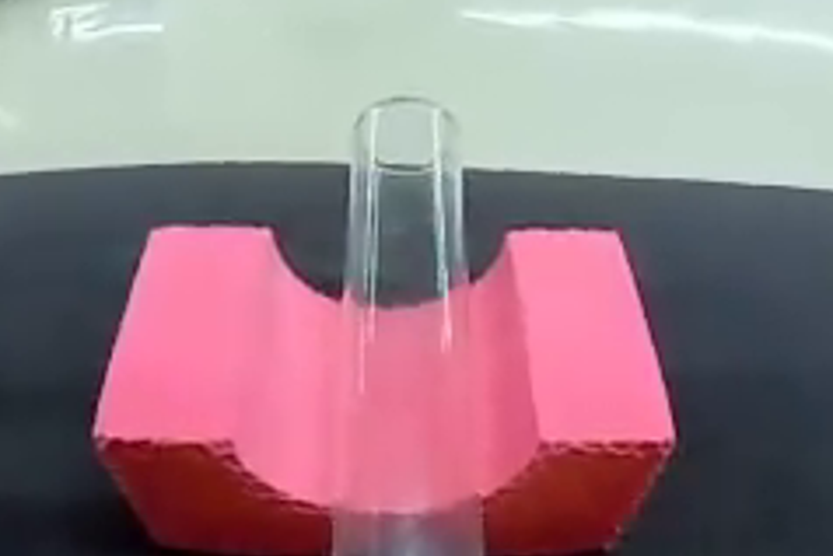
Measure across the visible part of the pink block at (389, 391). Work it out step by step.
Real span ≈ 7.9 cm
Edges: (103, 391), (663, 391)
Apparent span = 663 - 103 = 560 px
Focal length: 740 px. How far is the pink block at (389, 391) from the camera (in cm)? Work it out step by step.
Depth = focal length * real span / apparent span = 740 * 7.9 / 560 = 10.4 cm
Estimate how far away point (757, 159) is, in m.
1.628
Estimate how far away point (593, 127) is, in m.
1.674
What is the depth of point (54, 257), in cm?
17.0
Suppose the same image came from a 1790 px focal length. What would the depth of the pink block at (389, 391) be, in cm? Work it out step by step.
Depth = focal length * real span / apparent span = 1790 * 7.9 / 560 = 25.3 cm
